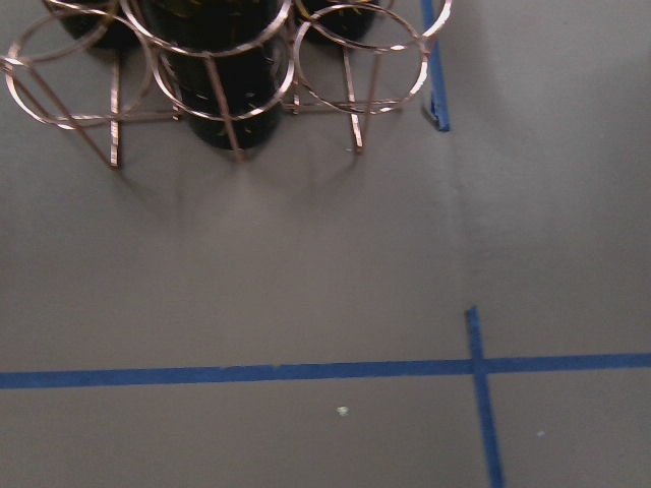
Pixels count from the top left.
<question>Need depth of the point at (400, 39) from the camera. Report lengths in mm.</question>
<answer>391 mm</answer>
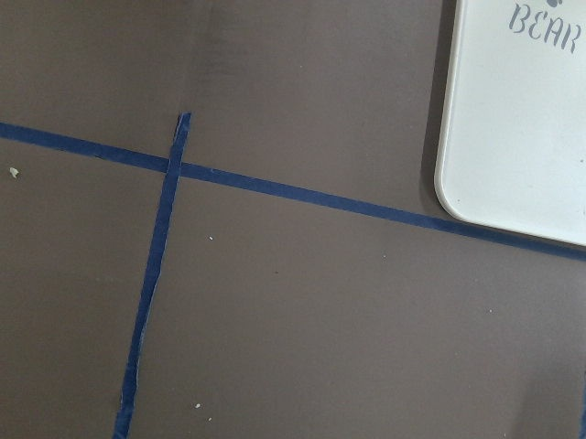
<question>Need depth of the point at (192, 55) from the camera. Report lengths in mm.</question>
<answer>298 mm</answer>
